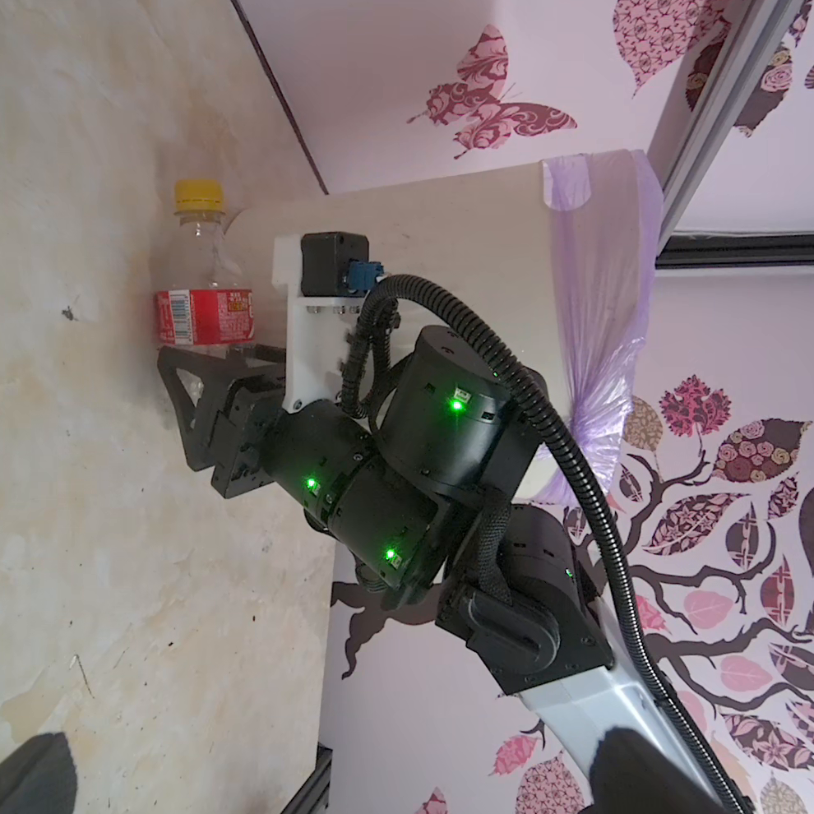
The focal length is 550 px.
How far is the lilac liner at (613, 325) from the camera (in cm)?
32.5
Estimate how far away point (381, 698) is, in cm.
84.0
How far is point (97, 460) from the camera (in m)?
0.32
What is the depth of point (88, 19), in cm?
29.6
